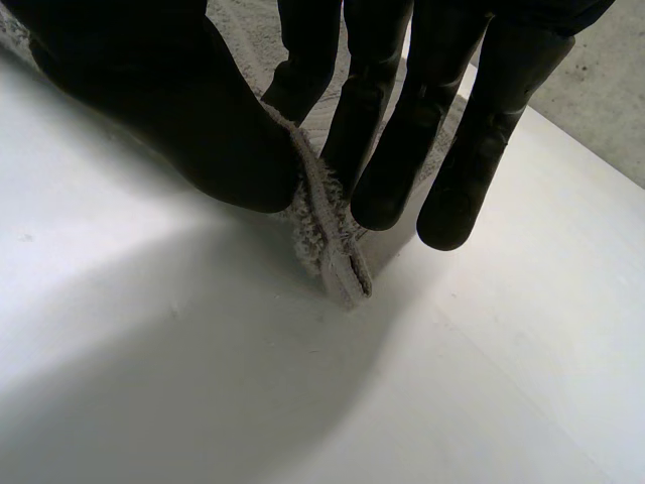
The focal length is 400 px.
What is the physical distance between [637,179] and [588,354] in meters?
0.49

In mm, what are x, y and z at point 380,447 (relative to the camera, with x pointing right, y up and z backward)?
(19, -65, -123)

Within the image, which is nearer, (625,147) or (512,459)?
(512,459)

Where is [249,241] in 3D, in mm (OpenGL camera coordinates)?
(-27, -1, -156)

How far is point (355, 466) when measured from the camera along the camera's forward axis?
0.12 metres

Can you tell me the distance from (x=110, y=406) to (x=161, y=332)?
0.02m

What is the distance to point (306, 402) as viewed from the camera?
122 mm

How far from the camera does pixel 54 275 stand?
116 mm

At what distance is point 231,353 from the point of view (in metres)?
0.12

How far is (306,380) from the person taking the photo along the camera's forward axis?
127mm

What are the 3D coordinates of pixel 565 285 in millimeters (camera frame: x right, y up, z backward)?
(152, -29, -243)

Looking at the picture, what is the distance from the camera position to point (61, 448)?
9.2 cm

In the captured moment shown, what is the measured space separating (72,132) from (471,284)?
0.19 m

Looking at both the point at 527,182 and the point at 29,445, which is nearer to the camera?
the point at 29,445

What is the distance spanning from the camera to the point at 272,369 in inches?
4.92

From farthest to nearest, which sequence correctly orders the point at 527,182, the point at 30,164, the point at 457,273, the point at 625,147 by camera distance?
1. the point at 625,147
2. the point at 527,182
3. the point at 457,273
4. the point at 30,164

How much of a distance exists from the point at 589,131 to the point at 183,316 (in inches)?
25.43

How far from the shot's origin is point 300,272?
156mm

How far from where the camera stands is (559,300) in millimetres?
228

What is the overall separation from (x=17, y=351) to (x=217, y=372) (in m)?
0.05

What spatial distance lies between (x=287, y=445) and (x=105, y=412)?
0.161 ft

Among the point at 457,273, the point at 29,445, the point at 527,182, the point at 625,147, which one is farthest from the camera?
the point at 625,147
